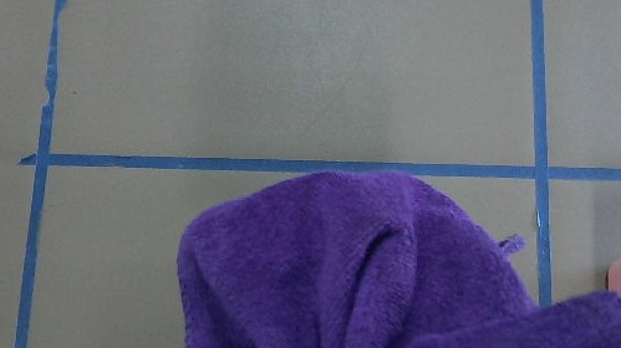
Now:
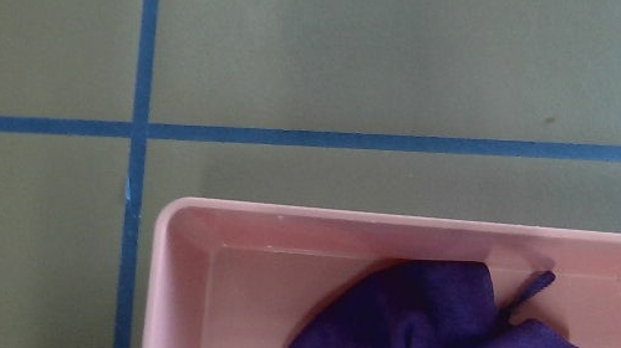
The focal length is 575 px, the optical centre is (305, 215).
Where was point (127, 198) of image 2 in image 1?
[538, 225]
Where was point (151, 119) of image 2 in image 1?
[550, 164]
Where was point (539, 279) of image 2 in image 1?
out of view
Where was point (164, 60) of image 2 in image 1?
[554, 116]
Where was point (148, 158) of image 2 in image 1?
[550, 194]
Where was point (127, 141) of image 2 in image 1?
[532, 181]
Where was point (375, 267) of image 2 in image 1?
out of view
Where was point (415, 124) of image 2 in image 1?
out of view
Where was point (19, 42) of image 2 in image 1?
[440, 105]
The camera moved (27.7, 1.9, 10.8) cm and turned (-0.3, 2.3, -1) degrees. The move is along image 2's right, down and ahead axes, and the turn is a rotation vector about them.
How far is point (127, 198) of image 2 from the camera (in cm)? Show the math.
Same point in image 1: (538, 225)
Lens distortion: small
With the camera's turn undone = (538, 225) rotated by (0.3, -2.3, 1) degrees = (511, 226)
Disparity in x = 511 - 127 = 384 px
Pixels from centre = 511 - 305 = 206 px
Depth = (focal length · move right - pixels from centre · move ahead) / disparity = (575 · 27.7 - 206 · 10.8) / 384 = (15927.5 - 2224.8) / 384 = 13702.7 / 384 = 35.7 cm
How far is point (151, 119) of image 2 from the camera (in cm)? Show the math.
Same point in image 1: (550, 164)
Lens distortion: small
With the camera's turn undone = (550, 164) rotated by (0.3, -2.3, 1) degrees = (524, 166)
Disparity in x = 524 - 151 = 373 px
Pixels from centre = 524 - 305 = 219 px
Depth = (focal length · move right - pixels from centre · move ahead) / disparity = (575 · 27.7 - 219 · 10.8) / 373 = (15927.5 - 2365.2) / 373 = 13562.3 / 373 = 36.4 cm
